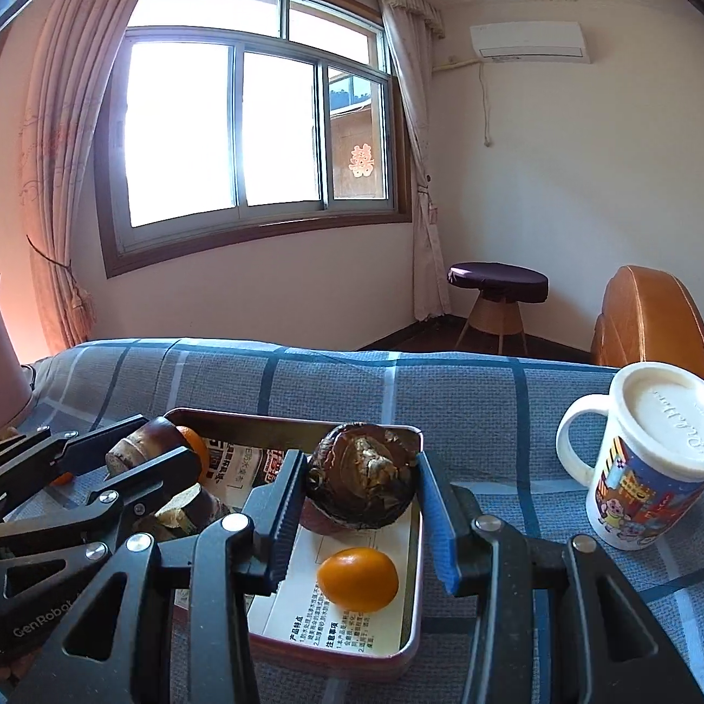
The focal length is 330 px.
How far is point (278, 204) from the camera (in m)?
1.40
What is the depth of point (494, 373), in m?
0.25
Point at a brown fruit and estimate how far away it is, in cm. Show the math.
Pixel: (360, 481)
Edge pixels: (308, 472), (415, 480)
Size in pixels = √((415 − 308)² + (480 − 472)²) = 107 px
True size ≈ 3.7 cm
Depth = focal length × true size ÷ size in pixels = 330 × 3.7 ÷ 107 = 11.4 cm
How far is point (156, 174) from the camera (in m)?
0.95
